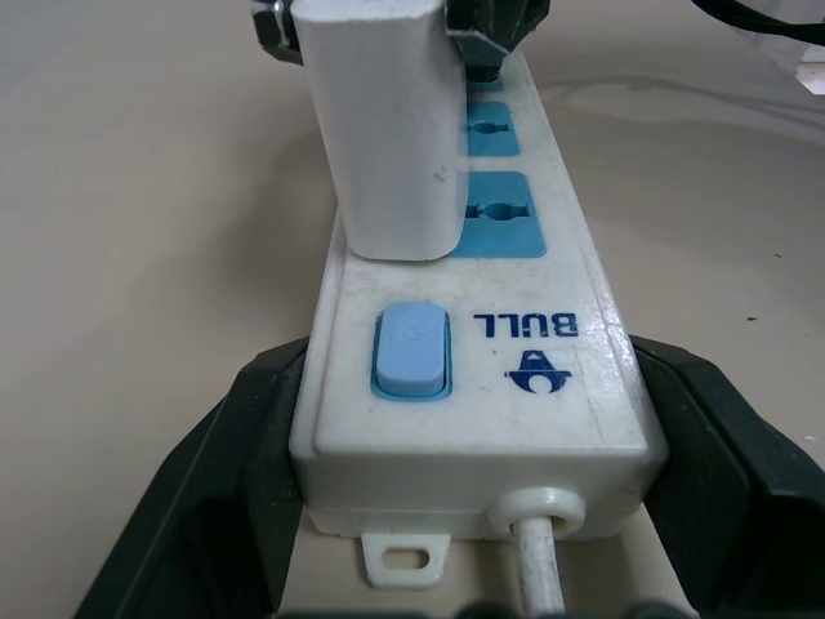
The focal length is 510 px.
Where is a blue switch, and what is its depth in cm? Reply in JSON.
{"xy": [413, 351], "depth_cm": 8.2}
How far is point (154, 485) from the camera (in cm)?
6.3
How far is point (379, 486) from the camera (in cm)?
7.9
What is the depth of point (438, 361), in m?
0.080
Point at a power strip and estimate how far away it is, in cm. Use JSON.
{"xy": [477, 386], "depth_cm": 8.0}
